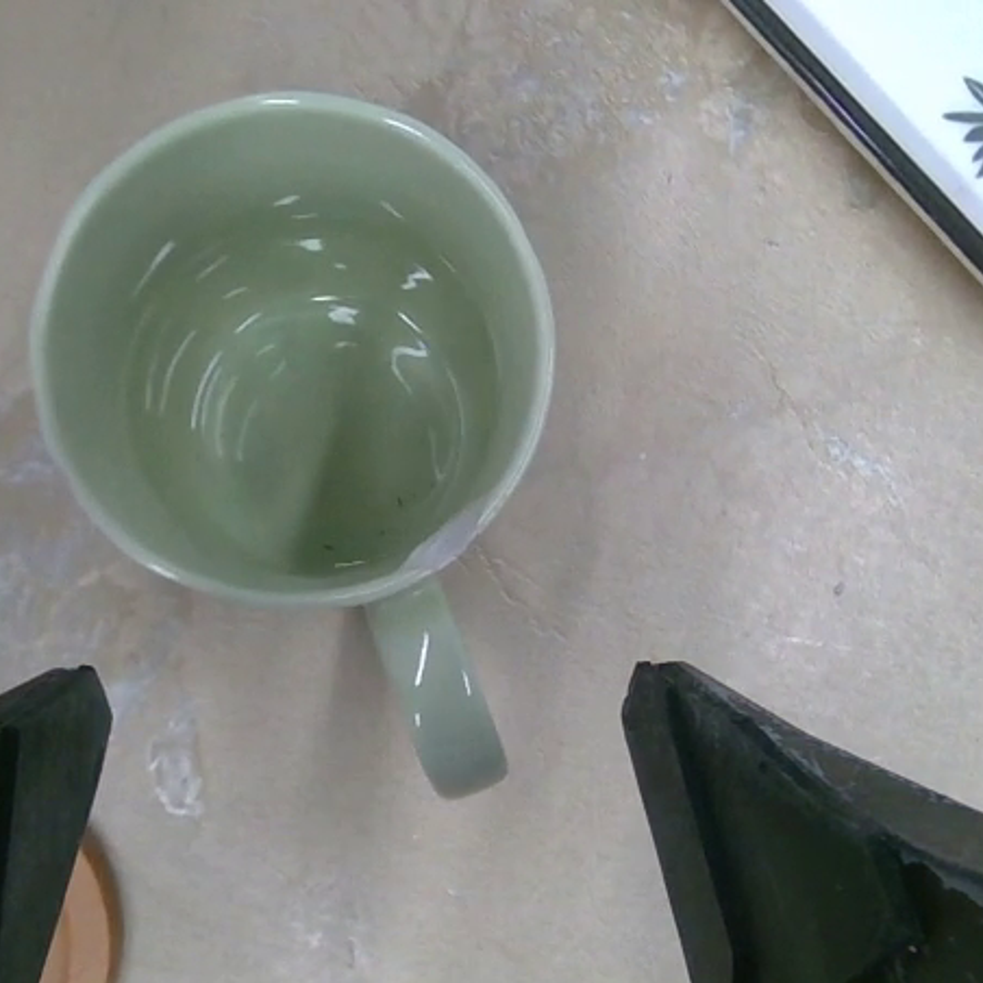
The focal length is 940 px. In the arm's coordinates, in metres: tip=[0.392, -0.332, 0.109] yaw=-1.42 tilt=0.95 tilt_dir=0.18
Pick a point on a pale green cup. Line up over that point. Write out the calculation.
Pale green cup: at (299, 390)
Going straight down, the gripper lands at: (395, 672)
Gap right in the image ≈ -0.025 m
Gap up in the image ≈ 0.070 m
Image right, in the arm's axes = (cos(yaw), sin(yaw)) = (cos(-1.42), sin(-1.42)) = (0.150, -0.989)
Image up, in the arm's axes = (-sin(yaw), cos(yaw)) = (0.989, 0.150)
Move = gap right × image right + gap up × image up = -0.025 × (0.150, -0.989) + 0.070 × (0.989, 0.150) = (0.065, 0.035) m
New position = tip + move = (0.392, -0.332) + (0.065, 0.035) = (0.457, -0.297) m
Length of the move = √(0.065² + 0.035²) = 0.074 m
Lined up already (within 0.02 m)? 0.074 ≥ 0.02, so no
